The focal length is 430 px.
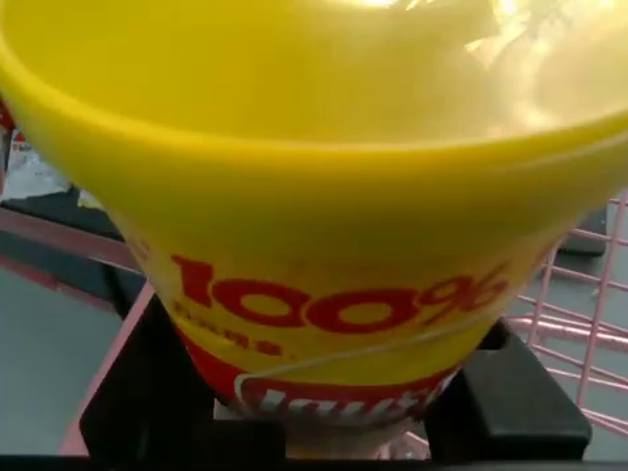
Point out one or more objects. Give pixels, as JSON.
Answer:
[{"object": "can", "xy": [313, 262]}]

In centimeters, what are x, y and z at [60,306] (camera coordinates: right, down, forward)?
(-65.3, 18.5, 105.0)

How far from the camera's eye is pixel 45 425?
93.8 cm

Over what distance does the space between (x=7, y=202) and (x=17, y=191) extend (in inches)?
1.22

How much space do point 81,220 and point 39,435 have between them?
0.747 meters

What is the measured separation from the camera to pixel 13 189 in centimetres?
54.6

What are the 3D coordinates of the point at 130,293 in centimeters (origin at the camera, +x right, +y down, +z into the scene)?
(-41.0, 13.0, 92.3)

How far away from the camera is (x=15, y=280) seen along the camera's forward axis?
3.765 feet

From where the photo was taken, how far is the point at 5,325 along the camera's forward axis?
1.097m

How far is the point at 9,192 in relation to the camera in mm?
556

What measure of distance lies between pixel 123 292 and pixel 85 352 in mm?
202

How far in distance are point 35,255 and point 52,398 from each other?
0.372m

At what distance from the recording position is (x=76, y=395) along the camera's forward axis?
3.094 ft

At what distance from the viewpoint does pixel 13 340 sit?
1.067 m

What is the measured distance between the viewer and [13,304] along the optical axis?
3.662 feet
